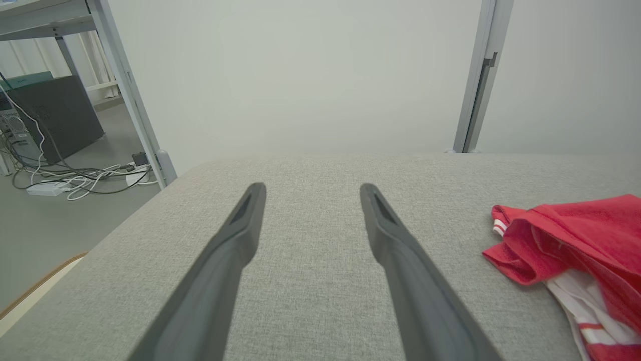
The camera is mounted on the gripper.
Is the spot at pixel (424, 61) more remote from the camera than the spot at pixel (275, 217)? yes
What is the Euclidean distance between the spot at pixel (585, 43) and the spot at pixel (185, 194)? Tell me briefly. Around 36.6 in, point to point.
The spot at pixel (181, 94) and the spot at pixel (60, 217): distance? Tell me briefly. 34.7 in or so.
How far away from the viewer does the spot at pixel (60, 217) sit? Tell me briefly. 41.3 in from the camera.
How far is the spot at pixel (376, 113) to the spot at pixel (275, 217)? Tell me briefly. Looks like 20.5 in.
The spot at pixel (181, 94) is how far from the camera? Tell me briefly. Approximately 30.8 in.
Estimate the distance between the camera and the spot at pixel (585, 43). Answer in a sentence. It's about 21.6 in away.
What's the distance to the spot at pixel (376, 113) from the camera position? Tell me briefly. 28.1 in.
